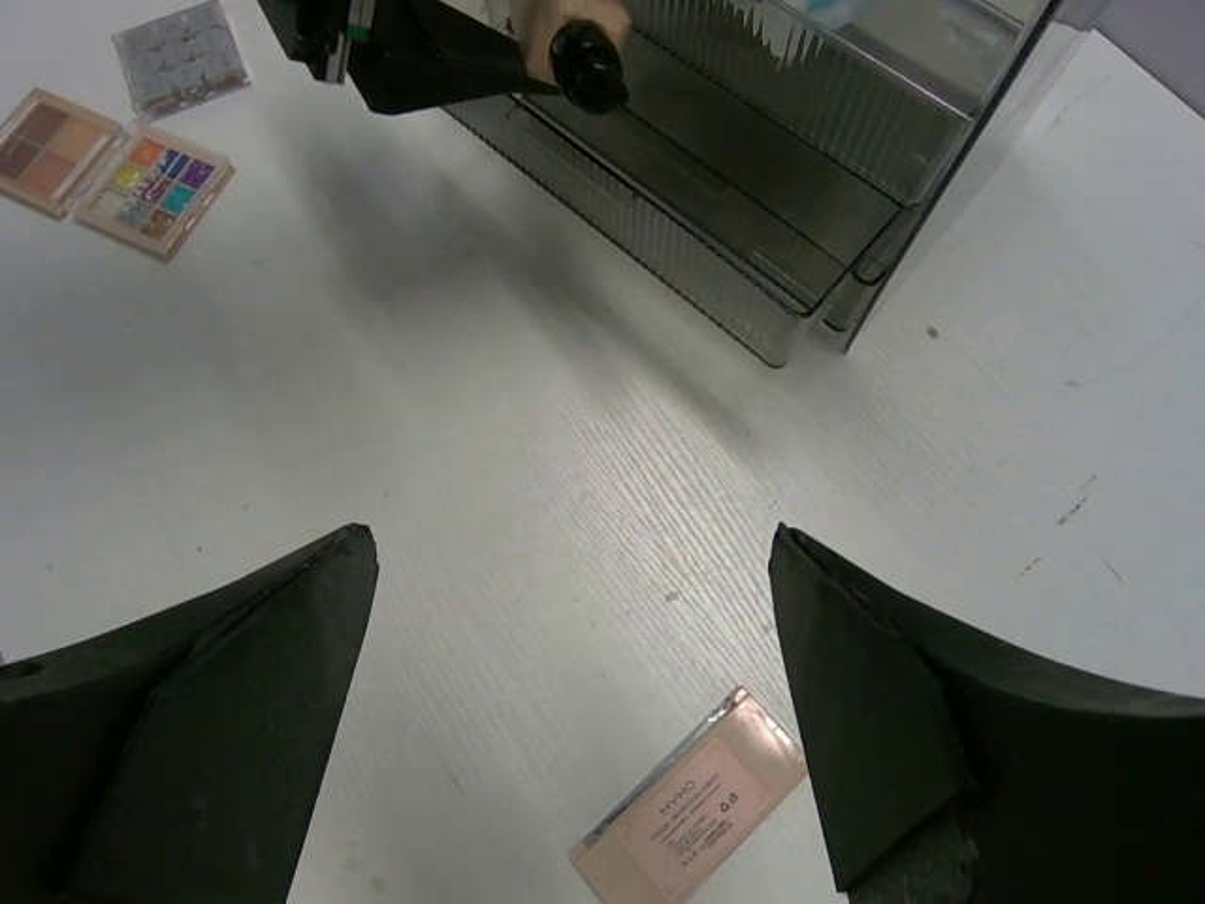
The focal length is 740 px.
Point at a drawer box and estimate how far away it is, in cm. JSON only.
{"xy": [754, 170], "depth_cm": 35.7}
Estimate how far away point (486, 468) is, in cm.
37.6
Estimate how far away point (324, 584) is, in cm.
12.1
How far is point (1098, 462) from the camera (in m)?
0.365
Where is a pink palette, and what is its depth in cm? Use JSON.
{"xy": [691, 825], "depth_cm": 31.4}
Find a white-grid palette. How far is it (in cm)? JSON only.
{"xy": [183, 53], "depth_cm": 46.1}
